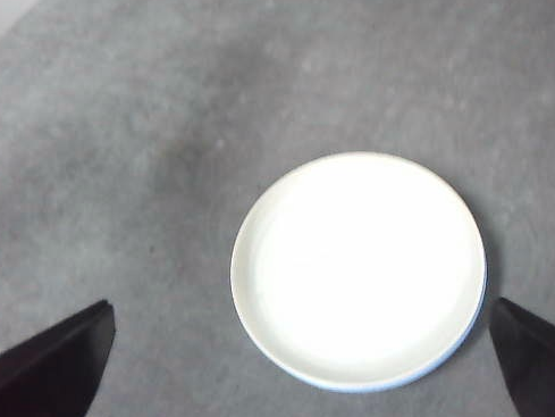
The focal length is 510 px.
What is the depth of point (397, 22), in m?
0.577
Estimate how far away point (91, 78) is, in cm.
66.5
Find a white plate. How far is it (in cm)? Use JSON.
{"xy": [356, 274], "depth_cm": 43.1}
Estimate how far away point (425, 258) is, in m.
0.425
